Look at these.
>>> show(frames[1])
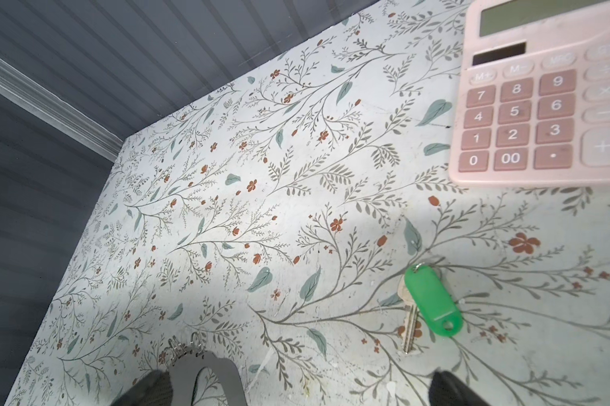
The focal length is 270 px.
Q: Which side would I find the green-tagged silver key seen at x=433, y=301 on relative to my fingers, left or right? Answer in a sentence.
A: In this image, the green-tagged silver key seen at x=433, y=301 sits on the gripper's right.
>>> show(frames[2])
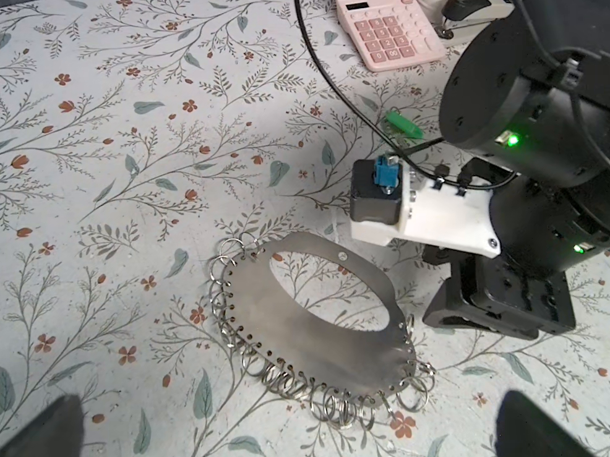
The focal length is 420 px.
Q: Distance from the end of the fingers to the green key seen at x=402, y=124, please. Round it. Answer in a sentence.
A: The distance from the fingertips to the green key seen at x=402, y=124 is 42 cm.
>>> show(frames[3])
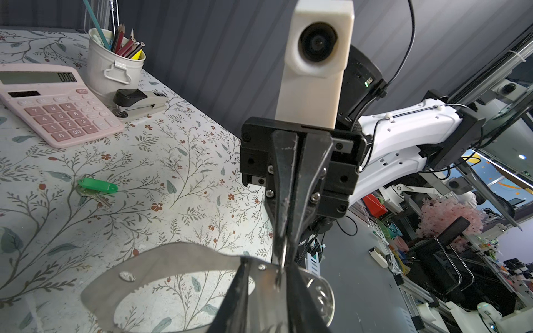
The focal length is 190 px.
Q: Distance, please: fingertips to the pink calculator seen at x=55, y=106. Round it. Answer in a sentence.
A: From the end effector fingertips to the pink calculator seen at x=55, y=106 it is 45 cm.
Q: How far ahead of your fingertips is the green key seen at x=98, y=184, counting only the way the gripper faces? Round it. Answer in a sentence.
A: Moving straight along its axis, the tool tip reaches the level of the green key seen at x=98, y=184 after 19 cm.
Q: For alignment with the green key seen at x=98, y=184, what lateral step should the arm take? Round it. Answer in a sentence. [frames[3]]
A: With respect to the gripper tips, the lateral displacement of the green key seen at x=98, y=184 is 26 cm to the left.
